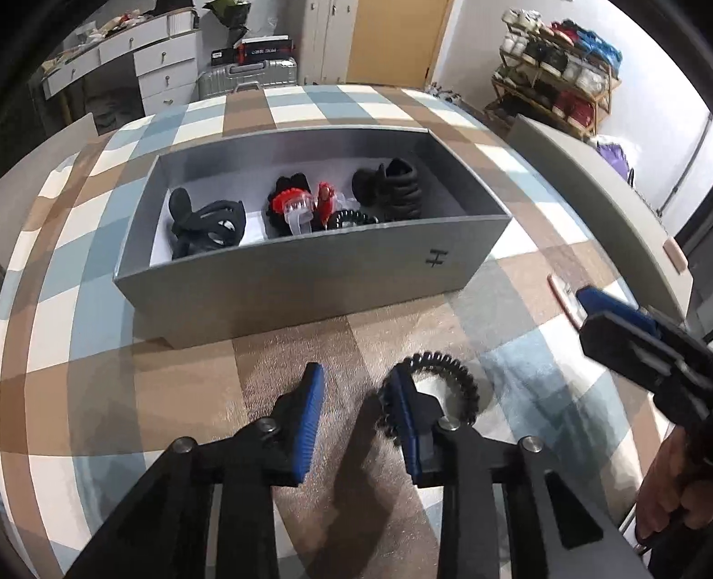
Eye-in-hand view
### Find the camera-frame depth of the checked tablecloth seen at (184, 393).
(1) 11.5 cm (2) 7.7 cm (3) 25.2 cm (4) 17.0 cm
1

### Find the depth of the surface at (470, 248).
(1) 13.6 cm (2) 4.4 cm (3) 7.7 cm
1

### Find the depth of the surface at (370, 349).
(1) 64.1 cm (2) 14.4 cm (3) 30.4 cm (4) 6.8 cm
2

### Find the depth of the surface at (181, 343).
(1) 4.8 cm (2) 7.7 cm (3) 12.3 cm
3

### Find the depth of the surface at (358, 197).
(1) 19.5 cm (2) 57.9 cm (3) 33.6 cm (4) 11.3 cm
1

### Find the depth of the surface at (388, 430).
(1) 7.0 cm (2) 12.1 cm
2

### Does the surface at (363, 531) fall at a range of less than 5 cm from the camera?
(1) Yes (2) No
2

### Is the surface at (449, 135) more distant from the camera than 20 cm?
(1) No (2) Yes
2

